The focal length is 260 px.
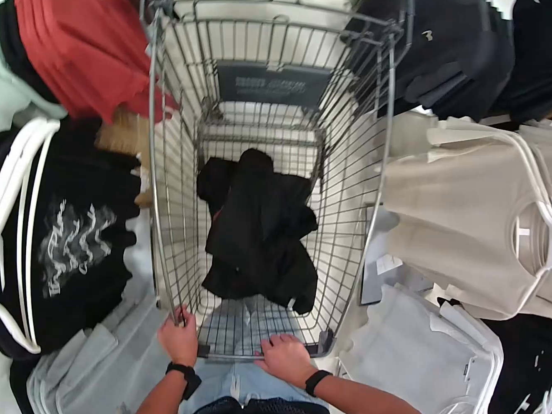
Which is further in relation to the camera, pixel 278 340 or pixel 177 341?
pixel 278 340

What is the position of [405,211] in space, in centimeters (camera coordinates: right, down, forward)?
(47.9, 2.0, 86.2)

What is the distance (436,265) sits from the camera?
2.322 feet

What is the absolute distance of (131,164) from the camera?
0.835 meters

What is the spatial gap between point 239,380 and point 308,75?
0.790 metres

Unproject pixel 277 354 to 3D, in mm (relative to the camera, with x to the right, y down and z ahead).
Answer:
(10, 334, 511)

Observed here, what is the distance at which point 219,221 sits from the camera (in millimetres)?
707

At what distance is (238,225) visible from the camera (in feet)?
2.313

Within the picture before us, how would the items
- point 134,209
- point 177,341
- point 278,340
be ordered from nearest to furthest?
point 177,341
point 278,340
point 134,209

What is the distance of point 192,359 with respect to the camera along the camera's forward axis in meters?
0.451

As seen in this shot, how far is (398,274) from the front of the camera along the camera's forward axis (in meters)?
1.455

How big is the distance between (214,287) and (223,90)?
56.3cm

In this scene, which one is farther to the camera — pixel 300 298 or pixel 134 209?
pixel 134 209

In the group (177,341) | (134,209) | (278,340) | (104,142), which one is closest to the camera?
(177,341)

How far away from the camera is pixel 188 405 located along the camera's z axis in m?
0.451

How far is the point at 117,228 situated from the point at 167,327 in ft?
1.567

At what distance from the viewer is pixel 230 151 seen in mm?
798

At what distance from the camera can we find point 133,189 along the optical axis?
86.5cm

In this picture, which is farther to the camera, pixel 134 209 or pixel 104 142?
pixel 134 209

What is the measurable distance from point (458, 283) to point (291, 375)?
563 mm

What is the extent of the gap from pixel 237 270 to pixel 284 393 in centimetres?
37.4

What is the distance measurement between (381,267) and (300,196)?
0.550 metres

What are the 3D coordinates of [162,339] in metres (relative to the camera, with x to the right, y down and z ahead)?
(-0.234, 0.286, 0.454)
